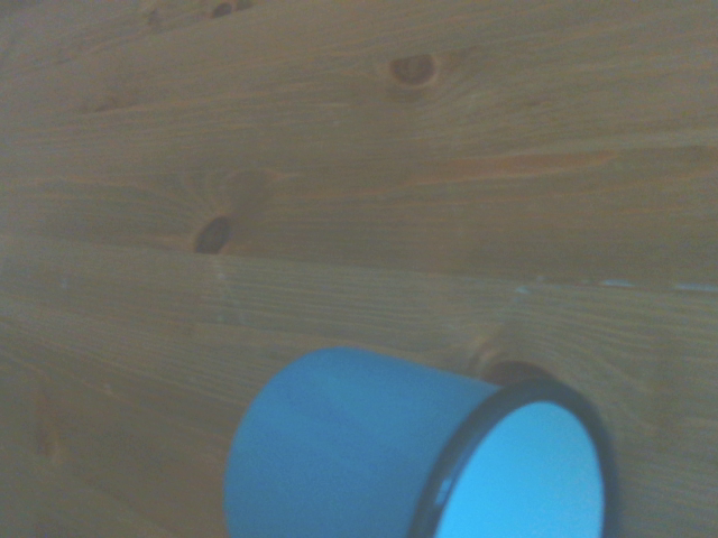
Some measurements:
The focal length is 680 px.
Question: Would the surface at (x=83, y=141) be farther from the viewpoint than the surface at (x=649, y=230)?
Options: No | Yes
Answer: Yes

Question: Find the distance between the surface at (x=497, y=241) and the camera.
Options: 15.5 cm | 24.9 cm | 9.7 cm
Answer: 24.9 cm

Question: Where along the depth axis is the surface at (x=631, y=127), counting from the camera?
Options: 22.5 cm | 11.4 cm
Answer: 22.5 cm

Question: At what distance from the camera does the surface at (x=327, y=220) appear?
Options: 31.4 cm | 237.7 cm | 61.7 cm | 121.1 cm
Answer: 31.4 cm

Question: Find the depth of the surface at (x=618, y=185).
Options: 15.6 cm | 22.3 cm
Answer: 22.3 cm

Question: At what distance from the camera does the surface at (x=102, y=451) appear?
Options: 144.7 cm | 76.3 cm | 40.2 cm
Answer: 40.2 cm

